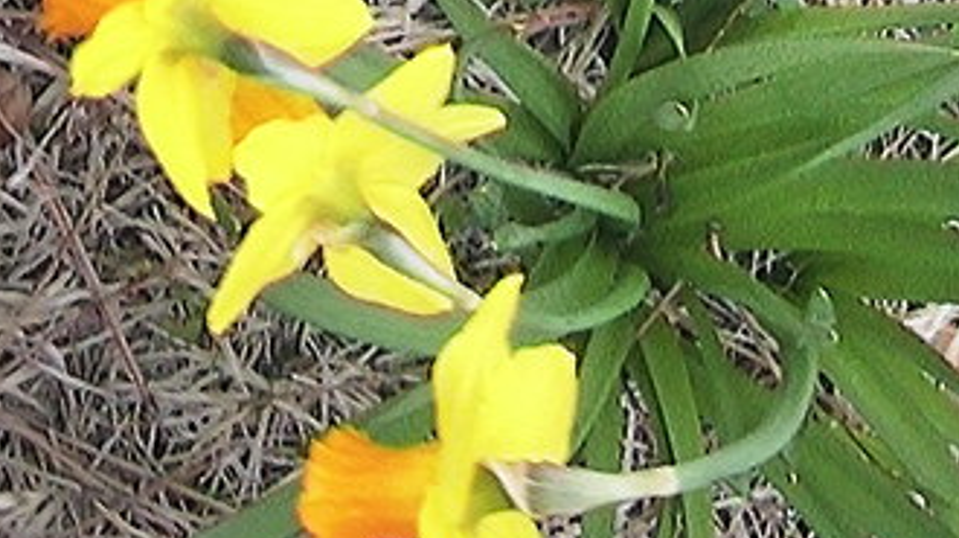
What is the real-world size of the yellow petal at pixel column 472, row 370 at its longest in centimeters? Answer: ~3.2 cm
